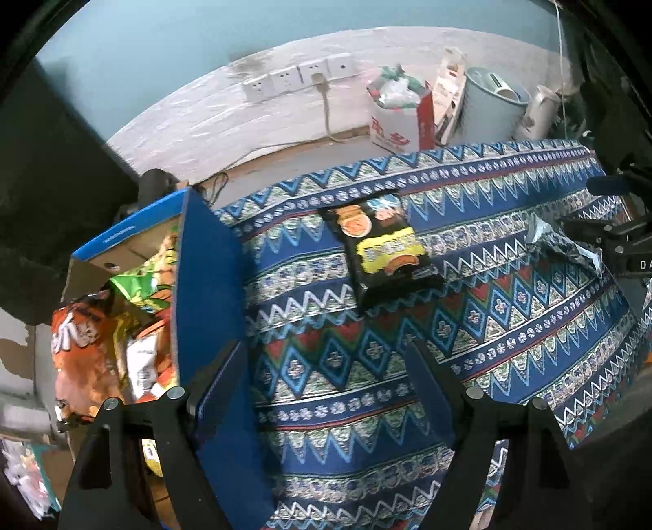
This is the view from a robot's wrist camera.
| the spot at pixel (x=367, y=451) vs the spot at pixel (x=371, y=194) nearer | the spot at pixel (x=367, y=451) |
| depth at the spot at pixel (x=377, y=192) | 24.1 cm |
| the spot at pixel (x=379, y=76) distance from lens | 53.5 cm |
| closer to viewer the spot at pixel (x=397, y=87) vs the spot at pixel (x=166, y=341) | the spot at pixel (x=166, y=341) |
